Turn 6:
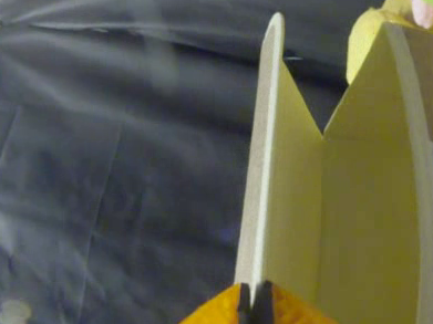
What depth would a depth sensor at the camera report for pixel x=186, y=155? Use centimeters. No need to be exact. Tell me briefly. I'd estimate 94 cm.
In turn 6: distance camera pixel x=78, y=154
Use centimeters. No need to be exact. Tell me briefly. Depth: 96 cm.
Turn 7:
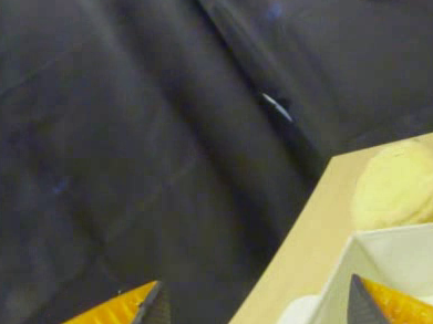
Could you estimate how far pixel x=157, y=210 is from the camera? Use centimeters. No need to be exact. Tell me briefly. Around 76 cm.
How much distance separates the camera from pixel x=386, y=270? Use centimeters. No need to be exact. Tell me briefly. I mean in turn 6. I'd estimate 33 cm.
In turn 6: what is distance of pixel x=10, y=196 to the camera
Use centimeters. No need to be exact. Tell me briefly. Looks like 93 cm.
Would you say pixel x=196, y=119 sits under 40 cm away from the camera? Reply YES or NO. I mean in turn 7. NO
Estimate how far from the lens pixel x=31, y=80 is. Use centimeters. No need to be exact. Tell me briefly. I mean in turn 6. Pixel x=31, y=80 sits about 108 cm away.
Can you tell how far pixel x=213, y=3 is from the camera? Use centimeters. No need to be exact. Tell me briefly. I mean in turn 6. Close to 91 cm.
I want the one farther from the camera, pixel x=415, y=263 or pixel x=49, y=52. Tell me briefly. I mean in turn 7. Pixel x=49, y=52, by depth.
